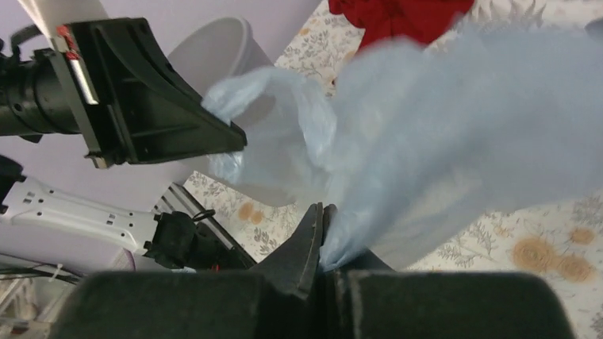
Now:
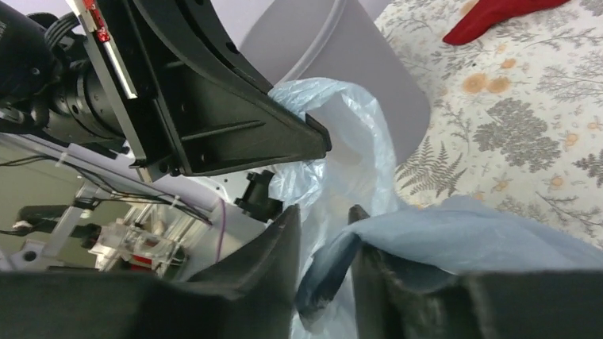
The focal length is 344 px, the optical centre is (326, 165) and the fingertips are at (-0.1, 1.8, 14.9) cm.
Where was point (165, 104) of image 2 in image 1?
[119, 109]
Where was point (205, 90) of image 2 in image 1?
[153, 100]
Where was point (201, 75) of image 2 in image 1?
[151, 89]
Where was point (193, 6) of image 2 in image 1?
[141, 36]
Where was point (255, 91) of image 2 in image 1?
[192, 102]
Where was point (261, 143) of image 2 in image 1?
[195, 140]
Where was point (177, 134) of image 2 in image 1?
[128, 132]
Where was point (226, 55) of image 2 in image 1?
[167, 74]
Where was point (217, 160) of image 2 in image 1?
[158, 152]
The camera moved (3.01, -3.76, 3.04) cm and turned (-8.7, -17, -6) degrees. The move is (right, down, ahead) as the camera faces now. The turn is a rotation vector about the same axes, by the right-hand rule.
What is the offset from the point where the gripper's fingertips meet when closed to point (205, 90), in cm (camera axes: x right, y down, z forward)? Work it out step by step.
In image 1: (153, 100)
Lens distortion: small
Corrected for the turn = (153, 100) rotated by (8.7, 17, 6) degrees = (272, 41)
Parallax in x = 272 - 205 = 67 px
Pixels from centre = 272 - 326 = -54 px
Depth = (focal length * move right - pixels from centre * move ahead) / parallax = (344 * 3.01 - (-54) * 3.04) / 67 = (1035.44 - (-164.16)) / 67 = 1199.6 / 67 = 17.9 cm
Right of the camera = (x - centre x) * depth / focal length = (205 - 326) * 17.9 / 344 = -6.3 cm
Down from the camera = (y - centre y) * depth / focal length = (90 - 165) * 17.9 / 344 = -3.9 cm
From the fingertips = (right, down, depth) - fingertips = (-6.3, -3.9, 17.9) - (-0.1, 1.8, 14.9) = (-6.2, -5.7, 3.0) cm
Between the fingers? no
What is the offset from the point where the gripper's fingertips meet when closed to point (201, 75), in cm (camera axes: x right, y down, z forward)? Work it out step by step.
In image 1: (151, 89)
Lens distortion: small
Corrected for the turn = (151, 89) rotated by (8.7, 17, 6) degrees = (271, 30)
Parallax in x = 271 - 201 = 70 px
Pixels from centre = 271 - 326 = -55 px
Depth = (focal length * move right - pixels from centre * move ahead) / parallax = (344 * 3.01 - (-55) * 3.04) / 70 = (1035.44 - (-167.2)) / 70 = 1202.64 / 70 = 17.2 cm
Right of the camera = (x - centre x) * depth / focal length = (201 - 326) * 17.2 / 344 = -6.2 cm
Down from the camera = (y - centre y) * depth / focal length = (75 - 165) * 17.2 / 344 = -4.5 cm
From the fingertips = (right, down, depth) - fingertips = (-6.2, -4.5, 17.2) - (-0.1, 1.8, 14.9) = (-6.1, -6.3, 2.3) cm
Between the fingers? no
